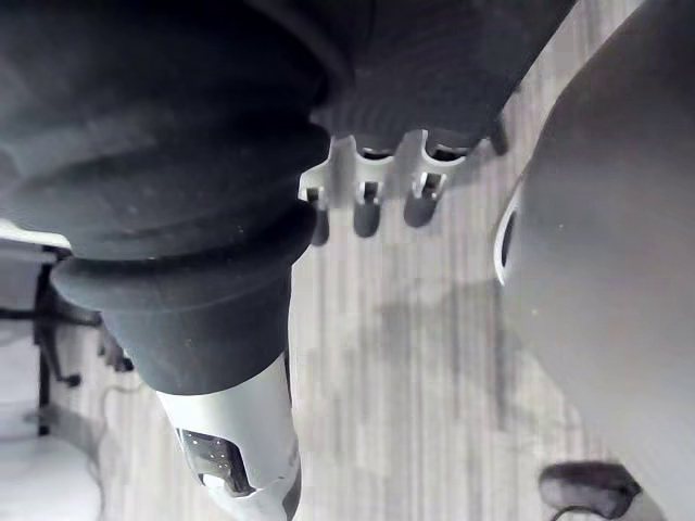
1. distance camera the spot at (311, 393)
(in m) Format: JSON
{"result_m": 0.76}
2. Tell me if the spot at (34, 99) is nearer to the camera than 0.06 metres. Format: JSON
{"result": true}
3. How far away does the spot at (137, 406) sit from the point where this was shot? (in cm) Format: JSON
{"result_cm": 108}
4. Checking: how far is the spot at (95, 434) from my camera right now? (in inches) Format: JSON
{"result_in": 47}
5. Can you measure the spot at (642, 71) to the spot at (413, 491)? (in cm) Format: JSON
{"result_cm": 70}
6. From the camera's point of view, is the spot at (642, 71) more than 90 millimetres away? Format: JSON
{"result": true}
